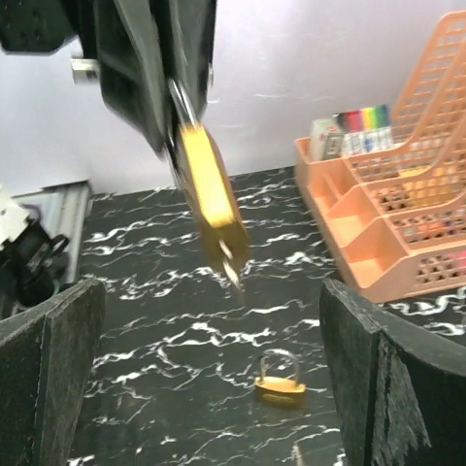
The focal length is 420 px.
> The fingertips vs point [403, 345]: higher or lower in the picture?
The fingertips are higher in the picture.
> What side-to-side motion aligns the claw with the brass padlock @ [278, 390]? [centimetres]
I'd say 6.1 centimetres to the right.
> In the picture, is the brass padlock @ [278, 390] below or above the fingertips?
In the picture, the brass padlock @ [278, 390] is below the fingertips.
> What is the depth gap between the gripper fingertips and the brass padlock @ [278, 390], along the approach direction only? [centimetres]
Looks like 8.8 centimetres.
